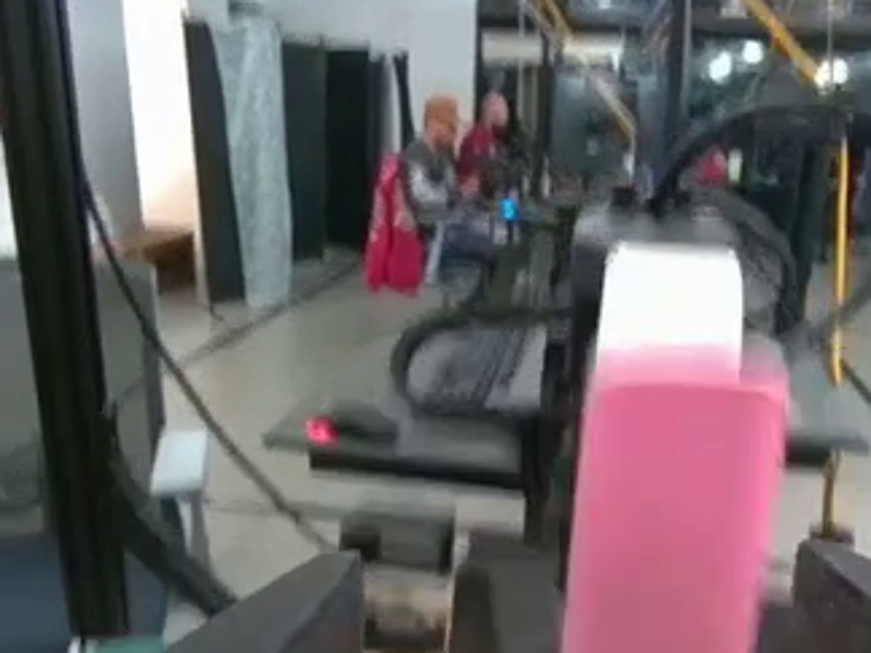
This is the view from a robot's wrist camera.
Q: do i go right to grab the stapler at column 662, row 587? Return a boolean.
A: True
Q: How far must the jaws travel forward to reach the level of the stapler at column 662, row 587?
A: About 13 millimeters
